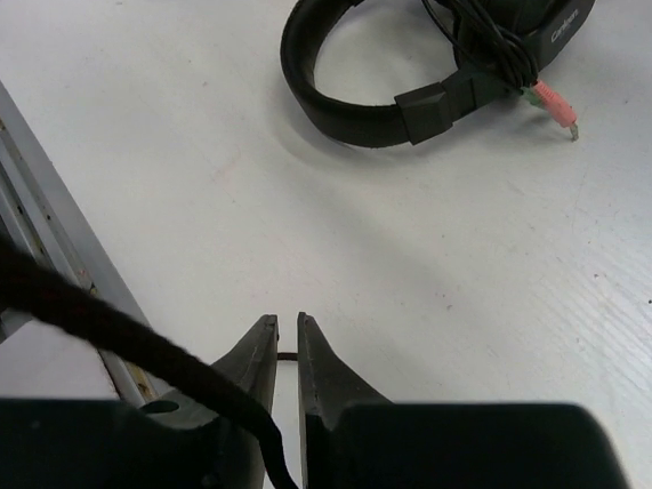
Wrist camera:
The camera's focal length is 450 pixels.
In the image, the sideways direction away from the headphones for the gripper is left.
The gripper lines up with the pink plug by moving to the right.
